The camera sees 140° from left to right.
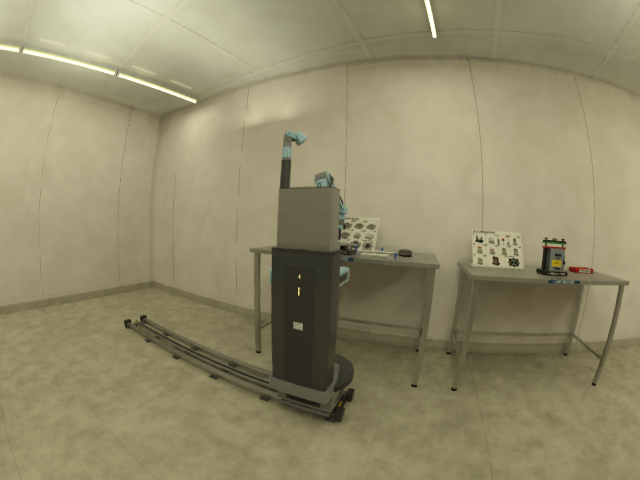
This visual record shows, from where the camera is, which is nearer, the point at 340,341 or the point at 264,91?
the point at 340,341

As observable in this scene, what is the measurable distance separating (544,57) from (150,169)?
16.568 ft

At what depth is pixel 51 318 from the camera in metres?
1.622

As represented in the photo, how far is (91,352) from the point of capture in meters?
1.367

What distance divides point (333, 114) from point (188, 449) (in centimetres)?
271.1

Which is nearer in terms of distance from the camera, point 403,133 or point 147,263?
point 403,133

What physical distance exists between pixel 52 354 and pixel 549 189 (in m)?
4.261

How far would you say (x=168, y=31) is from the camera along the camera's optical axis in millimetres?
1479

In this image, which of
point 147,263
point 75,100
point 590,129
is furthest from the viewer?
point 147,263

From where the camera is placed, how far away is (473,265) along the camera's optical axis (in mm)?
1643

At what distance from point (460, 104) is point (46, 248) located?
15.188 feet

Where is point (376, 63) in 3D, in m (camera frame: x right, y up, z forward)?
(0.548, 1.712, 2.098)

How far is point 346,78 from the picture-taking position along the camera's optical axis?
2.220 m

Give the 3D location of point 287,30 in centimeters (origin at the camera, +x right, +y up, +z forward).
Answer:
(-27.5, 177.6, 170.9)

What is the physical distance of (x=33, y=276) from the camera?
1.683m

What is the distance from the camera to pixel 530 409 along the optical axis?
986mm

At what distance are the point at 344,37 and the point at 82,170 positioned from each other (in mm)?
3365

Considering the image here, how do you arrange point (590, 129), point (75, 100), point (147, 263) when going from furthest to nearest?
point (147, 263) → point (75, 100) → point (590, 129)

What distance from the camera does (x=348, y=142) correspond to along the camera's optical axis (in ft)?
7.378

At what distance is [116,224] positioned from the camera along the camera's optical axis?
284.4 centimetres

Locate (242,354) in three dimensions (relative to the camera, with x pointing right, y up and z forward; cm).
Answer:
(-61.4, -90.8, 187.7)

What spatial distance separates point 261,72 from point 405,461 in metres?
3.398

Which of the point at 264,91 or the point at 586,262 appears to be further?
the point at 264,91
